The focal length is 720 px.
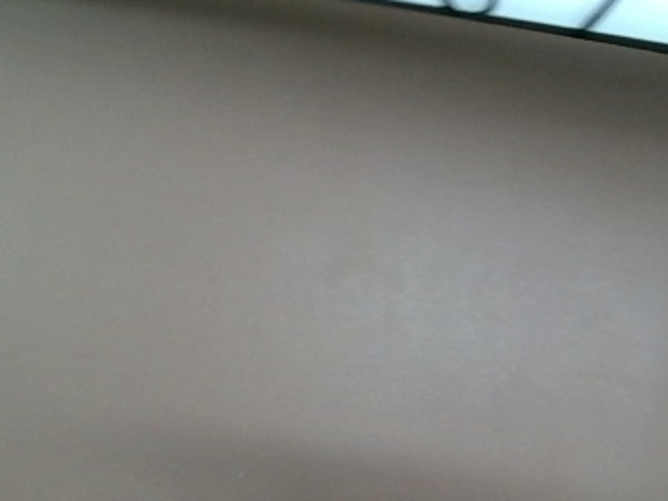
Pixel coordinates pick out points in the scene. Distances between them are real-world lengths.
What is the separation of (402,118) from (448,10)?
90mm

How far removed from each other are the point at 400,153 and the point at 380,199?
3.7 cm

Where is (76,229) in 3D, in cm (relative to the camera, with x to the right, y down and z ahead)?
(-19.1, -1.5, 55.0)

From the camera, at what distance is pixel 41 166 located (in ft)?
1.843

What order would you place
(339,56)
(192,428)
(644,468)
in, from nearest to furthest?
1. (644,468)
2. (192,428)
3. (339,56)

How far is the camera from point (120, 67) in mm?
567

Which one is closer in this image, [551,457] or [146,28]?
[551,457]

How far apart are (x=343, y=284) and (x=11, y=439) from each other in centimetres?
26.9

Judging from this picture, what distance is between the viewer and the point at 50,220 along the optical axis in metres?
0.554

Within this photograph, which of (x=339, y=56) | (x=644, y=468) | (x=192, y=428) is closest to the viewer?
(x=644, y=468)

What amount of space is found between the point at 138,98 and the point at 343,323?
231 millimetres

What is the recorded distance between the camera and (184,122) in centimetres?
55.3

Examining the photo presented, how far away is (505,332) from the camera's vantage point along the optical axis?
1.623ft

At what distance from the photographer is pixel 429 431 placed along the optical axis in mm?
489

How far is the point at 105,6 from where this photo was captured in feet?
1.895

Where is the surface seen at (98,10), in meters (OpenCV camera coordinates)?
(-0.179, -0.183, 0.578)

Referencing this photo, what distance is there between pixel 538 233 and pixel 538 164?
0.164 ft

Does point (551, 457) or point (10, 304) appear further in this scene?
point (10, 304)

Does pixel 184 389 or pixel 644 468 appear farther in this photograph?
pixel 184 389

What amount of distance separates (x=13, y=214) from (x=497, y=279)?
0.365m

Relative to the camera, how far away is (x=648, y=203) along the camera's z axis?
0.498m

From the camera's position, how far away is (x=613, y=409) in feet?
1.559

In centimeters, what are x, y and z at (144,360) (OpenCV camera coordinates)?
(-13.7, 8.1, 52.6)
